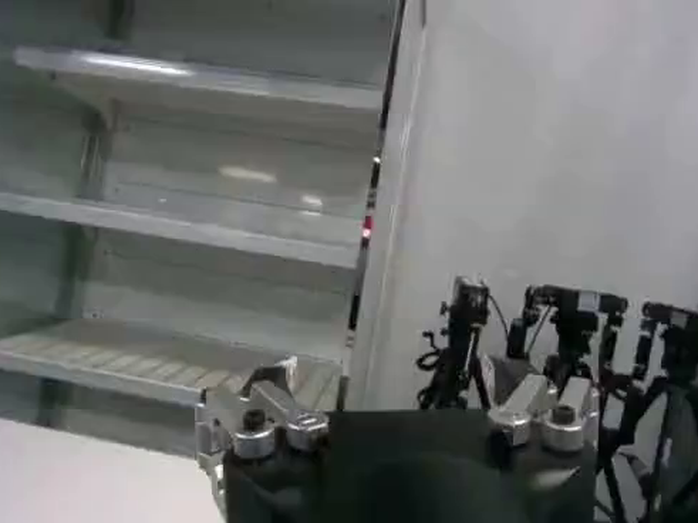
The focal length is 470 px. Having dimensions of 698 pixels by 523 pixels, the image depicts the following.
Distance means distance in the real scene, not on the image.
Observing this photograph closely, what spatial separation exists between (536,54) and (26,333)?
170.9cm

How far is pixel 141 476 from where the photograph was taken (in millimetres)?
611

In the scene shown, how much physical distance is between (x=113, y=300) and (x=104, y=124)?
540 millimetres

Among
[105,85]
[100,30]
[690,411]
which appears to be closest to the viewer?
[690,411]

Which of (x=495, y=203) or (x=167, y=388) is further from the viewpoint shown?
(x=495, y=203)

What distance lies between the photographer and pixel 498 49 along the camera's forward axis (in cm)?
148.2

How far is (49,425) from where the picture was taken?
1496 millimetres

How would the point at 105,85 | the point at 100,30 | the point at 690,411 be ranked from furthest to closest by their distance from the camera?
the point at 100,30 → the point at 105,85 → the point at 690,411

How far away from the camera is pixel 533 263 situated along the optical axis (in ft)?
4.878

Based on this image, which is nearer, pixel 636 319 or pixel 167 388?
pixel 167 388

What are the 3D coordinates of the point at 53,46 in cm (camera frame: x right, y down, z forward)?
(-70.1, -51.1, 117.2)

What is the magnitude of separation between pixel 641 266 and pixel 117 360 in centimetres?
156.6

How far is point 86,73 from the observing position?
1.154 m

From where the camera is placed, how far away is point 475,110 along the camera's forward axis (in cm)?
149.5

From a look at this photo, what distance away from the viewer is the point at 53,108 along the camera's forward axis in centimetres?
132.3

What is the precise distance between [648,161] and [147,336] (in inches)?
64.93

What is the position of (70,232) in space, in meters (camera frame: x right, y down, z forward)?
(-0.833, -0.086, 1.467)

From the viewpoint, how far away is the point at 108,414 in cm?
149.1

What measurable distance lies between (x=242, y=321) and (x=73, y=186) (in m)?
0.634

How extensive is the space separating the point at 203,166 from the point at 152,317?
1.606ft

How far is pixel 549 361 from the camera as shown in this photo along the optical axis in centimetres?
112.7

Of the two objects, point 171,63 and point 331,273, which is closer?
point 171,63

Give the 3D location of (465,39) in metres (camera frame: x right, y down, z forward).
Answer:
(0.376, -0.713, 1.495)
